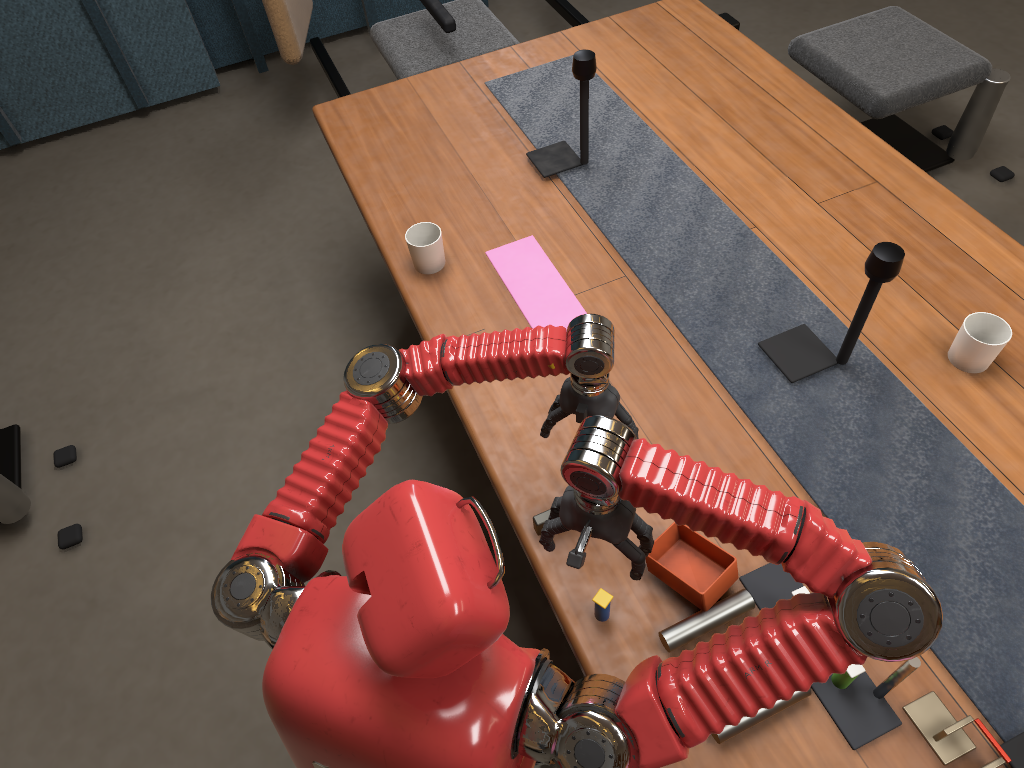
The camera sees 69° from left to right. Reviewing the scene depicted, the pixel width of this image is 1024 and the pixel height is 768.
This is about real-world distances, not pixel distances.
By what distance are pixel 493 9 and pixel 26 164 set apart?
249.8 cm

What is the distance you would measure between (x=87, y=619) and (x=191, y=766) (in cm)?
56.2

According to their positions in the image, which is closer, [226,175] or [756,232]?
[756,232]

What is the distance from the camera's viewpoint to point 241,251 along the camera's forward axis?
9.969 ft

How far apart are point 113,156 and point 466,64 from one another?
6.854 ft

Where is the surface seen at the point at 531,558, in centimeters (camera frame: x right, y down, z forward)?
(3.5, 31.6, 134.8)

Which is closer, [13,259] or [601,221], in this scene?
[601,221]

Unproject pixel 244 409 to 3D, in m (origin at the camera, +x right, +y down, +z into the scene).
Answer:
(-0.914, 0.087, 2.541)

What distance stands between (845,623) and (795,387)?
833mm

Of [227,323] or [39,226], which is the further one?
[39,226]

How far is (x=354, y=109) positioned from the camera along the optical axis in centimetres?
227.0

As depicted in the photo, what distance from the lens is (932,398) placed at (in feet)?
4.853

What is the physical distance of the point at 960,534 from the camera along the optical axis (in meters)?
1.298

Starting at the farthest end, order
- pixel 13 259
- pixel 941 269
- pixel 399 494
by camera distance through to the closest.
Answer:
pixel 13 259 → pixel 941 269 → pixel 399 494

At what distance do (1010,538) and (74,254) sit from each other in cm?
335.1

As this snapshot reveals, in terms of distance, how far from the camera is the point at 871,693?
1153 mm

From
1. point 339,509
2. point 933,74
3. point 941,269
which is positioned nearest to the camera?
point 339,509

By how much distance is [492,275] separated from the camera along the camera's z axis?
5.863 ft

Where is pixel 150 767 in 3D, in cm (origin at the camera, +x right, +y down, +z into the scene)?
(-91.0, 96.5, 187.1)

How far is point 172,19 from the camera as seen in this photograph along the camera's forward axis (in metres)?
3.443

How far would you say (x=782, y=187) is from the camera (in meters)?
1.898

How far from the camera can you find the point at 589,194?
6.332 ft

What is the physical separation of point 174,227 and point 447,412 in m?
1.602
